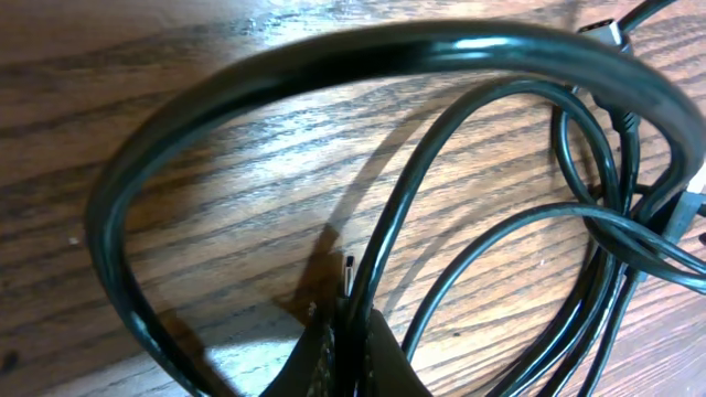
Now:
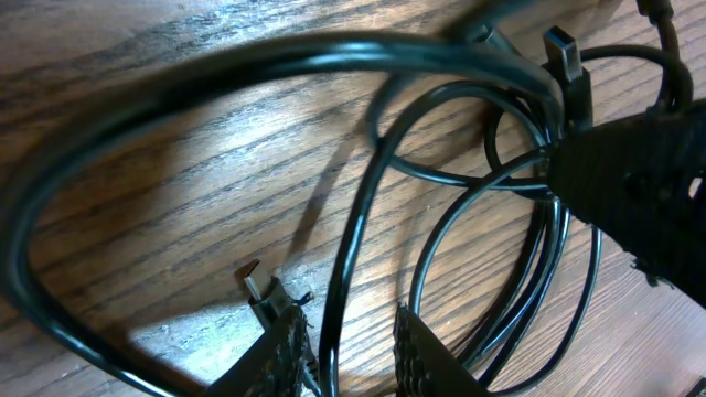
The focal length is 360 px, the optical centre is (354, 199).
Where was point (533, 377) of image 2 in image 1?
out of view
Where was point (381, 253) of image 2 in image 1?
[496, 298]
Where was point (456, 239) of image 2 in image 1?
[555, 294]
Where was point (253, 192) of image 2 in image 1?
[417, 232]
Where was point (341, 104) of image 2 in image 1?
[500, 163]
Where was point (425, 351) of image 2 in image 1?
on the gripper
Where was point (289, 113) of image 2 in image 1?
[462, 166]
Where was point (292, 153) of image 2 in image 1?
[455, 202]
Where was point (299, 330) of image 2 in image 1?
on the gripper
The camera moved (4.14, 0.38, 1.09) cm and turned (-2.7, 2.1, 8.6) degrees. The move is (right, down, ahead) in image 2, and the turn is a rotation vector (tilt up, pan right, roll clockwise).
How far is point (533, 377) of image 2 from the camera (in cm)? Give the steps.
Match in image 1: out of view, so can't triangulate
Estimated depth: about 19.6 cm
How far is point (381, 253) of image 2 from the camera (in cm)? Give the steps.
Match in image 1: (496, 298)
Lens distortion: small
With the camera's turn undone = (496, 298) rotated by (2.7, -2.1, -8.6) degrees = (491, 258)
Parallax in x = 491 - 381 = 110 px
Pixels from centre = 491 - 354 = 137 px
Depth = (focal length * move right - pixels from centre * move ahead) / parallax = (360 * 4.14 - 137 * 1.09) / 110 = (1490.4 - 149.33) / 110 = 1341.07 / 110 = 12.2 cm
